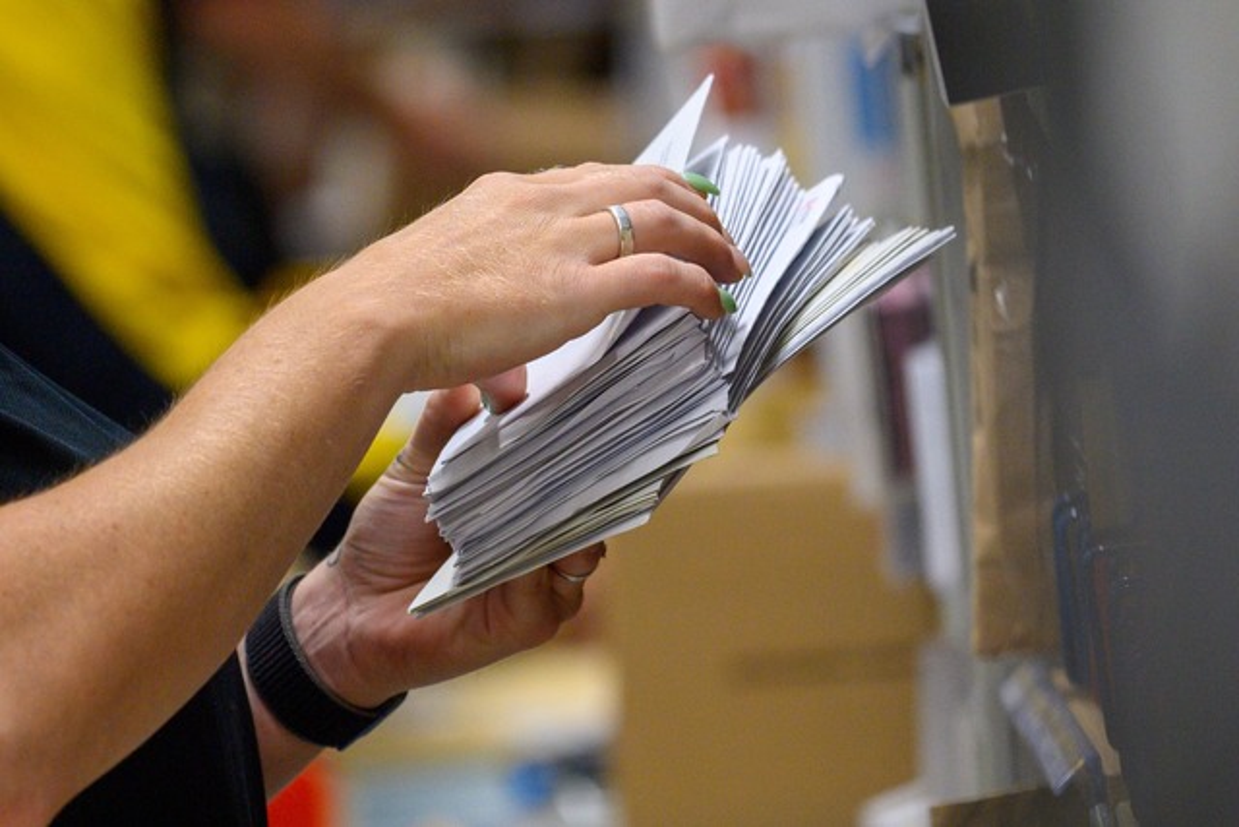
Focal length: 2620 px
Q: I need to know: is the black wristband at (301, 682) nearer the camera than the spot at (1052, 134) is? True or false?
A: false
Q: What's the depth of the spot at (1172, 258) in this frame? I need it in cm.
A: Close to 73.5 cm.
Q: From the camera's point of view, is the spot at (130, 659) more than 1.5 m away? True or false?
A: false
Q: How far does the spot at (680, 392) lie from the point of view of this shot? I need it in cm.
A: Depth: 81.5 cm.
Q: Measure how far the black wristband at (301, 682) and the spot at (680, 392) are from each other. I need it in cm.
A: Close to 24.2 cm.
